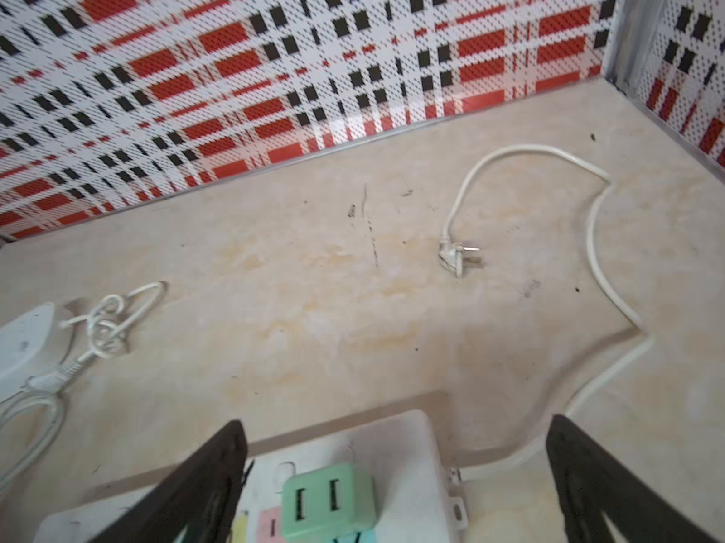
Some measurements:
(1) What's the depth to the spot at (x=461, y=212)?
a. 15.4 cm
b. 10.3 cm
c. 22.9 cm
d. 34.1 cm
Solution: d
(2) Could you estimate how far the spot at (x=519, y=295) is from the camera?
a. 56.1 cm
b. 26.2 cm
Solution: b
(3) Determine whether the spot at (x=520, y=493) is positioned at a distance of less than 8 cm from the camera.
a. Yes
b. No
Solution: b
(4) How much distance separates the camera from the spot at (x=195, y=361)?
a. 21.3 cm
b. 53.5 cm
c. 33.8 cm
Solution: c
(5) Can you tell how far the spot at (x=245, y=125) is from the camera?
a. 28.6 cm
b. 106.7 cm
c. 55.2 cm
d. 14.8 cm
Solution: c
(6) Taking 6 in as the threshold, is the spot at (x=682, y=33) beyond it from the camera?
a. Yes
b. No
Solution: a
